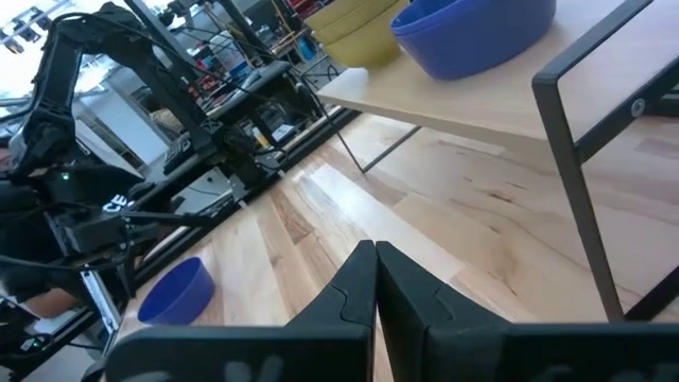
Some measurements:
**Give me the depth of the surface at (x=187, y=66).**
Approximately 1157 millimetres.

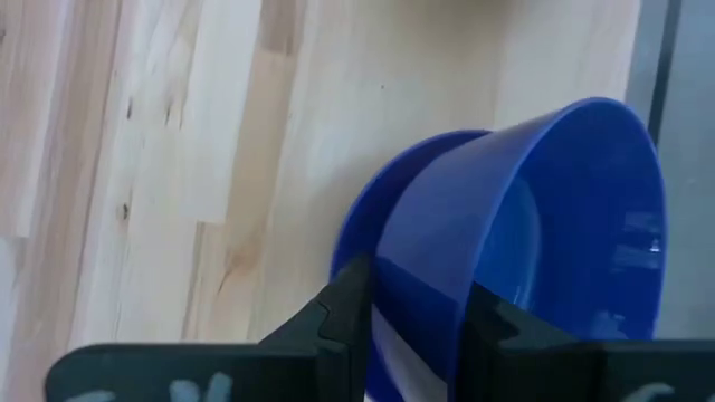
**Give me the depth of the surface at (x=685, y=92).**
Approximately 1366 millimetres.

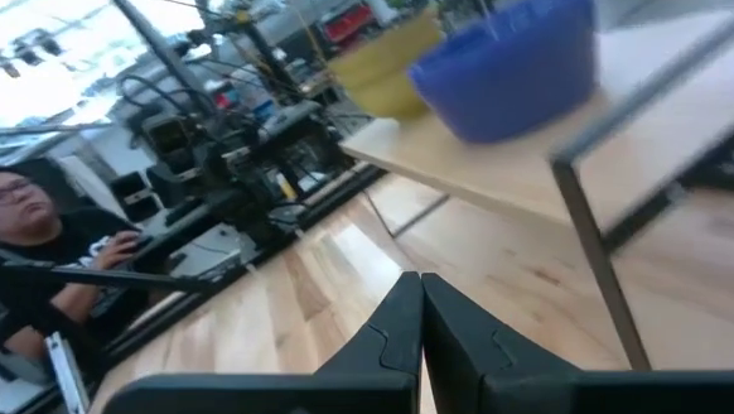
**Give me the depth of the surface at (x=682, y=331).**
Approximately 242 millimetres.

